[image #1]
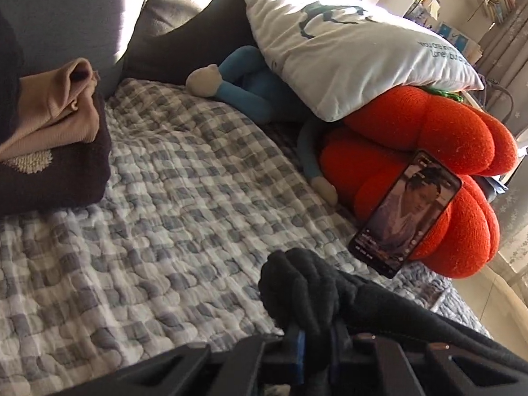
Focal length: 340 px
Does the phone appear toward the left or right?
right
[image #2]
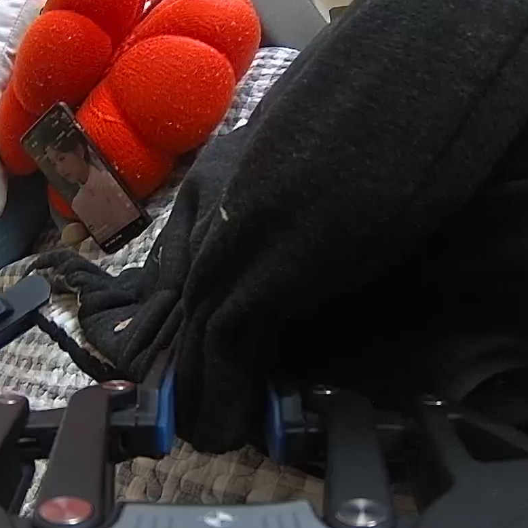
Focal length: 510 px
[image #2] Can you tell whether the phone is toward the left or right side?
left
